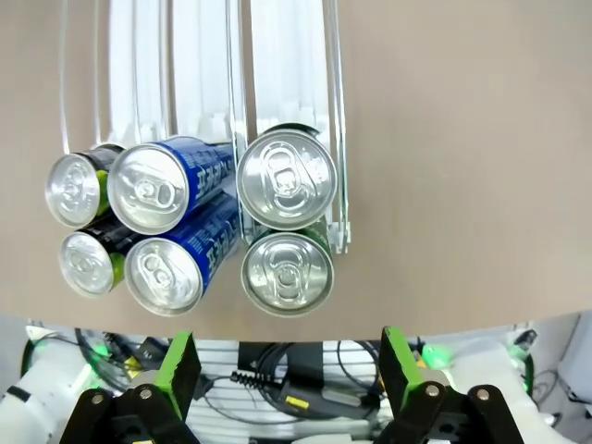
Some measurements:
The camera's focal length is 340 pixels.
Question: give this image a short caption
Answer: drink cans lined up in clear lanes

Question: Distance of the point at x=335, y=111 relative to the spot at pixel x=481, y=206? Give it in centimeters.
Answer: 17.8 cm

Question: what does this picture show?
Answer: six drink cans lie on their sides at the ends of clear-sided lanes on a tan surface, with a gripper's two fingers at the bottom of the view.

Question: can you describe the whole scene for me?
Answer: a tan surface holds white lanes with clear dividers, and six cans lie there in three columns of two with their silver tops facing the camera. the middle pair is blue, and the left pair is black and green. black gripper fingers with green edges reach in from the bottom, where there are also cables and white equipment.

